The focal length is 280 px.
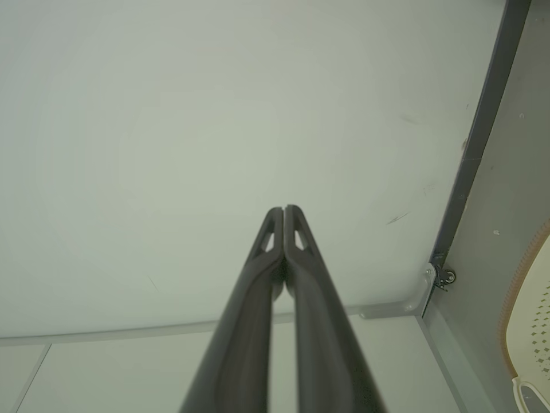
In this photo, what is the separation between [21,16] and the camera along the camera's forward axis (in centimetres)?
41.3

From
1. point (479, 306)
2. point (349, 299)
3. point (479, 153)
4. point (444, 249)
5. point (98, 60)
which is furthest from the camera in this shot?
point (349, 299)

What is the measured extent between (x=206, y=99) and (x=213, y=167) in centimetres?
14.0

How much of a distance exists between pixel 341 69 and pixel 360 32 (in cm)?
6.3

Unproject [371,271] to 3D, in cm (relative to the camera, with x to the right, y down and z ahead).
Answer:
(28.1, 18.7, 83.0)

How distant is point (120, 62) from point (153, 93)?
68 mm

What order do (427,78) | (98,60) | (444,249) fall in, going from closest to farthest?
(98,60) → (427,78) → (444,249)

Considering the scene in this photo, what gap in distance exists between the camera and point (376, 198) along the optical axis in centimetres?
68.0

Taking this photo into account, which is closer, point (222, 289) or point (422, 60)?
point (422, 60)

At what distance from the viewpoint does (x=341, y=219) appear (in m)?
0.710

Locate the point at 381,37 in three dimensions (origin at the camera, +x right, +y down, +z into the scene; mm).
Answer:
(182, -289, 478)

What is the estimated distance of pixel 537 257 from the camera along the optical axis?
361 millimetres

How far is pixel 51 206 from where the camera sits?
0.616 m

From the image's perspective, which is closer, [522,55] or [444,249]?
[522,55]

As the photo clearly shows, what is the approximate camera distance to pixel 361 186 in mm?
656

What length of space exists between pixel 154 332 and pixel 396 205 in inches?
31.59

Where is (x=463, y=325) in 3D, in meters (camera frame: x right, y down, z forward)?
(0.514, 0.324, 0.767)

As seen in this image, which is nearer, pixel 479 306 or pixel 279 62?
pixel 279 62

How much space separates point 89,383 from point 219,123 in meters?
0.795

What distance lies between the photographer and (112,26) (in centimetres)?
43.4

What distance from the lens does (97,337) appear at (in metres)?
0.864

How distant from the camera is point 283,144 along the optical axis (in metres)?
0.581

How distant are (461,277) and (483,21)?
59.8 centimetres
